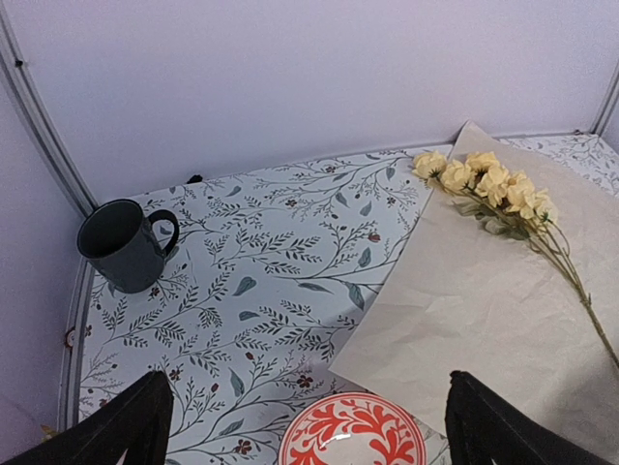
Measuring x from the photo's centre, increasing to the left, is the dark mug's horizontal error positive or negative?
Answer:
Positive
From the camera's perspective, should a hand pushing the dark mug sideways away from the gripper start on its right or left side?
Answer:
Right
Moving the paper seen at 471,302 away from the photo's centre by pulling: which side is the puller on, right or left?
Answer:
Right
